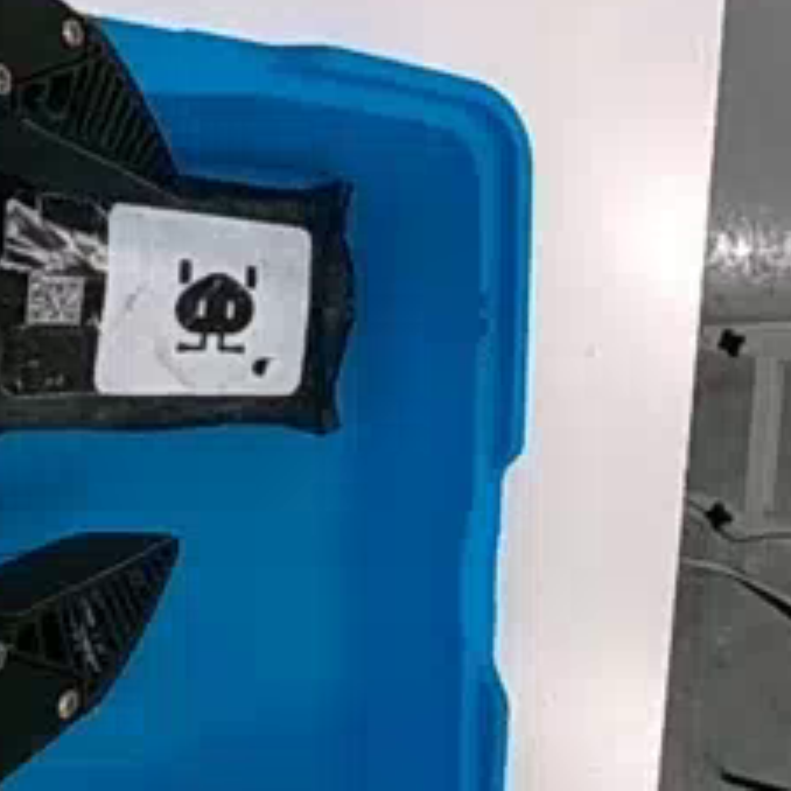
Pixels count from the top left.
Q: Relative to the black packet at pixel (22, 295), is steering to the left a move away from or toward it?
A: toward
Q: Does the right half of the photo contain more or less of the black packet at pixel (22, 295) than the left half?
A: less
